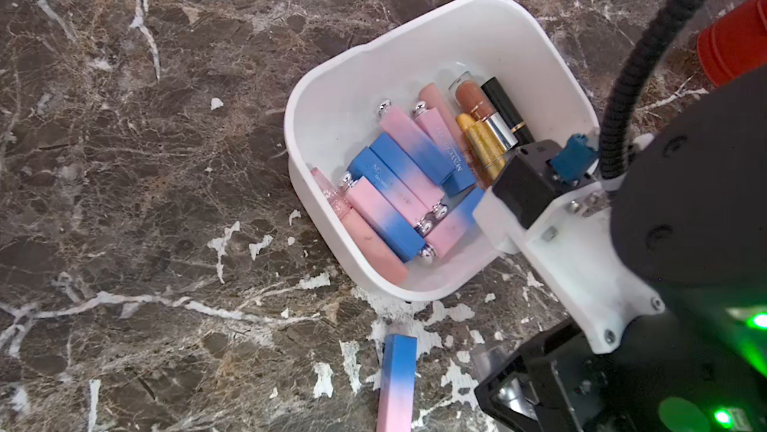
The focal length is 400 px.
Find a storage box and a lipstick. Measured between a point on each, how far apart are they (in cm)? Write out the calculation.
Storage box: at (482, 36), depth ≈ 35.5 cm
Lipstick: at (415, 142), depth ≈ 32.5 cm
Difference in the image plane ≈ 11.7 cm
Depth difference = 35.5 - 32.5 = 3.0 cm
Straight-line distance = √(difference in the image plane² + depth difference²) = √(11.7² + 3.0²) = 12.1 cm
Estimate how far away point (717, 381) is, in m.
0.13
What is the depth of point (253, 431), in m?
0.27
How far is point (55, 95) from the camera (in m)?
0.28
